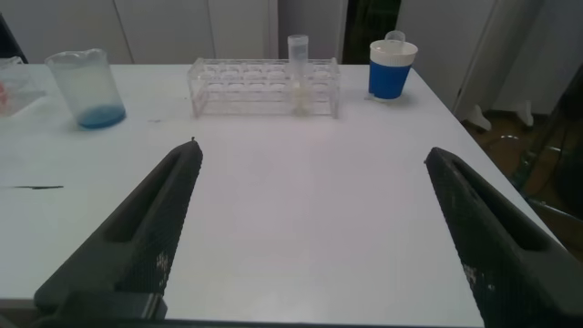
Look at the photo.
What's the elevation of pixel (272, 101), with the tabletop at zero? 1.6 centimeters
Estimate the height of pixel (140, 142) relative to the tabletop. 0.0 centimeters
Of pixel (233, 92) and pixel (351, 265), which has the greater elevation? pixel (233, 92)
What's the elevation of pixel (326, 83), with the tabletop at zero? 4.5 centimeters
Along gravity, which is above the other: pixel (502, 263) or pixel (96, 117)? pixel (502, 263)
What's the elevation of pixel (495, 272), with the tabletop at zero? 18.1 centimeters
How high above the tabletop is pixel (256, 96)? 2.2 centimeters
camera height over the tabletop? 25.1 centimeters
